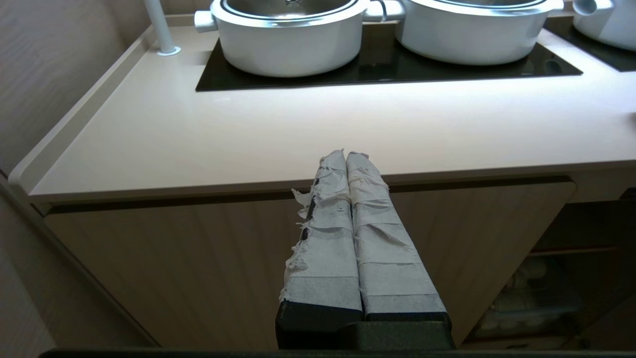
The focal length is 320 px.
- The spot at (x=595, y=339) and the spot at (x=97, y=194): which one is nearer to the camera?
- The spot at (x=97, y=194).
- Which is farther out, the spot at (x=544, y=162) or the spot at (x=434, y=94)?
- The spot at (x=434, y=94).
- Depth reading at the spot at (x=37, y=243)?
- 58.7 centimetres.
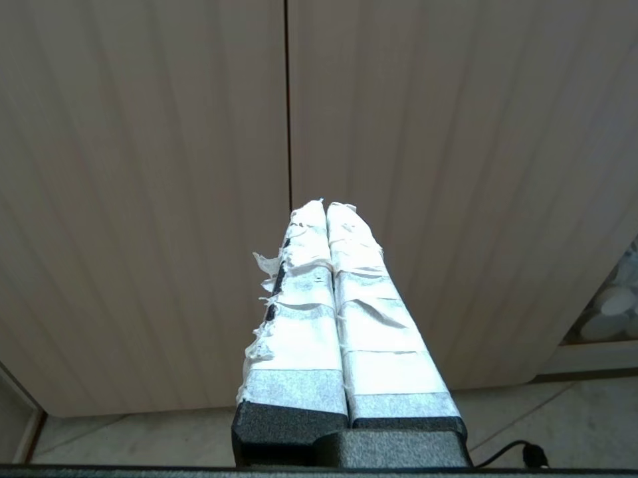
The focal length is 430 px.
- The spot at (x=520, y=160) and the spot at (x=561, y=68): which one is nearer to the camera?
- The spot at (x=561, y=68).
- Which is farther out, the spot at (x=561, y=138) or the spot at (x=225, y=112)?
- The spot at (x=561, y=138).
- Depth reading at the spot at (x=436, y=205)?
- 47.6 centimetres.
